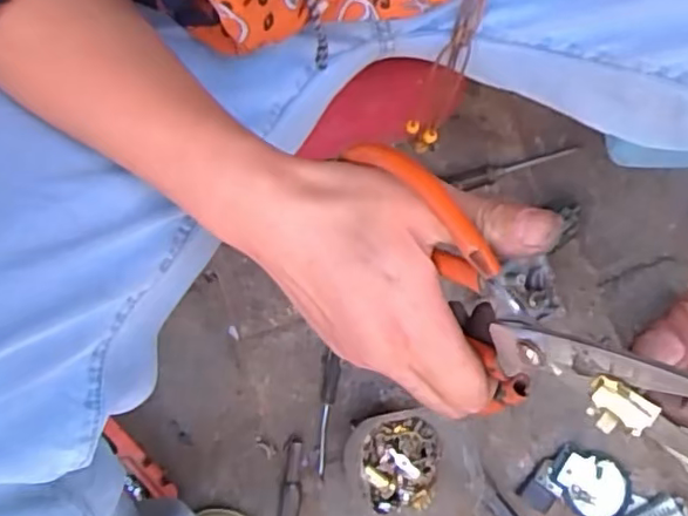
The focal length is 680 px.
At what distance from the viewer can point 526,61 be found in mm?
440

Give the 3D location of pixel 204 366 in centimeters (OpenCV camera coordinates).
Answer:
(-14.6, 11.4, 70.7)

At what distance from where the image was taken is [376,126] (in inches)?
25.48

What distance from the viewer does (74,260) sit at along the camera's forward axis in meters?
0.310

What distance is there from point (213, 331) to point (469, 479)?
29.7cm

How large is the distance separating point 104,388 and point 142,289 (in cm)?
5.3

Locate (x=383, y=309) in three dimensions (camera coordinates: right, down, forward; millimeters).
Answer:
(16, 21, 276)

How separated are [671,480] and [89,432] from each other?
0.609 metres

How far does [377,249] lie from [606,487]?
53.3cm

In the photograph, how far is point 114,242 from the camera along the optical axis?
0.328 m

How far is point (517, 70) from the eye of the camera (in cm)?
45.2

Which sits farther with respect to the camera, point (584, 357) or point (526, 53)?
point (526, 53)

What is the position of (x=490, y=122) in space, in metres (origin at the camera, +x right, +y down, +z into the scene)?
(0.163, -0.151, 0.781)

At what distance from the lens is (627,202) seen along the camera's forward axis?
0.765 meters

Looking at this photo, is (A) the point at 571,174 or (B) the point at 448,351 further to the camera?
(A) the point at 571,174

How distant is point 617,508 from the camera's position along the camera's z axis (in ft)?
2.248

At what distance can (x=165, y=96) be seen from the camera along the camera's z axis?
302 mm

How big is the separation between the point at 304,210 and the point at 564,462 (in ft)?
1.717

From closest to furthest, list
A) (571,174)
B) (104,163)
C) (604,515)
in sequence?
(104,163) < (604,515) < (571,174)

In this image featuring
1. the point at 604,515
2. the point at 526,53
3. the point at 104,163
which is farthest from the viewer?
the point at 604,515

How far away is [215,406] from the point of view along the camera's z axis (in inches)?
27.61

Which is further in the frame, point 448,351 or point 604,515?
point 604,515

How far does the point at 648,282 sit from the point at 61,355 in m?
0.633
